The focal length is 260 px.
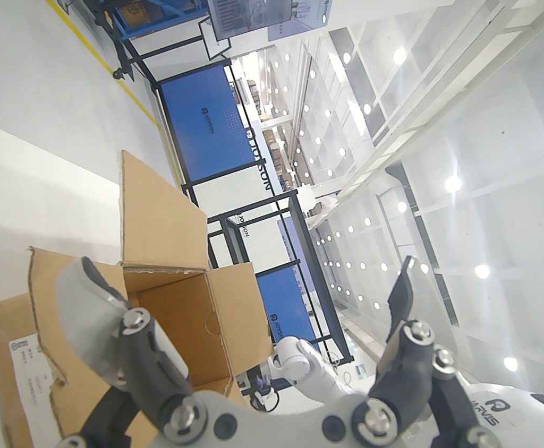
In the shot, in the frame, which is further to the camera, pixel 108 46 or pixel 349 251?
pixel 349 251

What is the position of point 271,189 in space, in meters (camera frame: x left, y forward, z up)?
(0.003, 3.512, 0.466)

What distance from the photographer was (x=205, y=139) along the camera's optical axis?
3740mm

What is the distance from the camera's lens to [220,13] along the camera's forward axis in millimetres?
2423

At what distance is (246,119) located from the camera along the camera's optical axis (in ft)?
12.752

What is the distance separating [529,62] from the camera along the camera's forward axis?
308.5cm

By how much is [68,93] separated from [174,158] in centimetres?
204.8

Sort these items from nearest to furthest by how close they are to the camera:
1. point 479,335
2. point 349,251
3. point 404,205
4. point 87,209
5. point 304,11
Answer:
point 87,209 → point 304,11 → point 479,335 → point 404,205 → point 349,251

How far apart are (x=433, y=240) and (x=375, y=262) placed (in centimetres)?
180.2

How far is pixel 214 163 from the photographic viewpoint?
12.111ft

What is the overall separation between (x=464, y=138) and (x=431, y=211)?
1.396m

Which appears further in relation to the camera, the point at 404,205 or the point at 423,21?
the point at 404,205

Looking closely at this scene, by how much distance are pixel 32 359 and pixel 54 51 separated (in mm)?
2238

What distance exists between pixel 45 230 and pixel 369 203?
6646 mm

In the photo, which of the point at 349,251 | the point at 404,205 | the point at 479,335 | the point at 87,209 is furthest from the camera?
the point at 349,251

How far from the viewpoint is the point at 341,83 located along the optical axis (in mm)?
5159

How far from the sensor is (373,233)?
6412 millimetres

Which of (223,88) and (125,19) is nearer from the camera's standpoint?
(125,19)

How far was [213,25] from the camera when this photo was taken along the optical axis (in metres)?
2.536

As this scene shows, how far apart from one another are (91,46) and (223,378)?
9.706 ft

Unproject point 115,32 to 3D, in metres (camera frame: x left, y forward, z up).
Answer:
(1.570, 2.608, 1.923)

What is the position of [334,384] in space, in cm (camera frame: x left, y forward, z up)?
(-17.0, 64.7, -43.7)

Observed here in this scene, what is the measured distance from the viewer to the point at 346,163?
6210 millimetres
